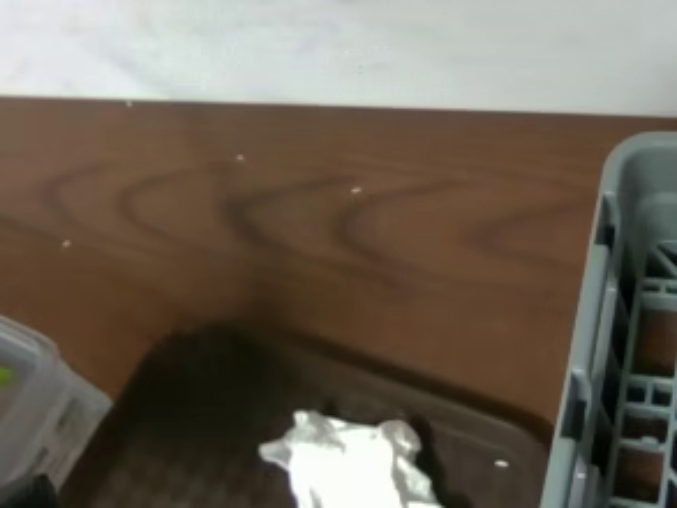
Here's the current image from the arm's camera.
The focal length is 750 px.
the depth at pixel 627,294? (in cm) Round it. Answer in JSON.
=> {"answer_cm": 40}
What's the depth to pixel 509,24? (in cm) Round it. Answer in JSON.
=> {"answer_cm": 47}
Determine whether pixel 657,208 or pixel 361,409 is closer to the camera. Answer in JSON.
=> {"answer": "pixel 657,208"}
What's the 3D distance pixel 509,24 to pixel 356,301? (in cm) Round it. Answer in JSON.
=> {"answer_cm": 21}
